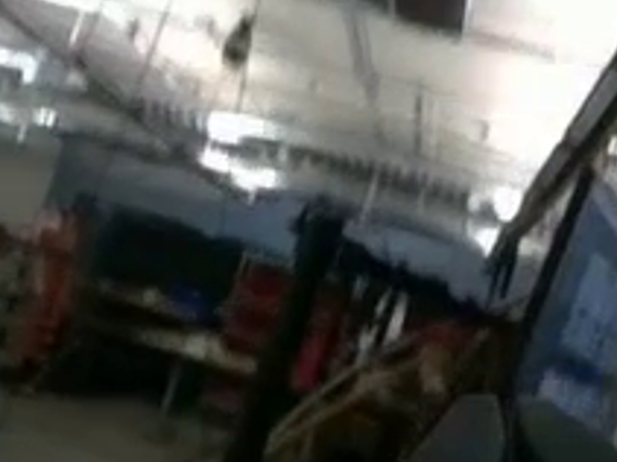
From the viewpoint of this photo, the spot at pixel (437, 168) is 4.80 m away.
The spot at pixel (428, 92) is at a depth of 4.70 m.
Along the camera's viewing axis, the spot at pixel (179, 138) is 4.97 m out.
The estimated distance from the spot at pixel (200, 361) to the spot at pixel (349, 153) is 1.29 m.
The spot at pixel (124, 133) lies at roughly 4.98 m from the camera.
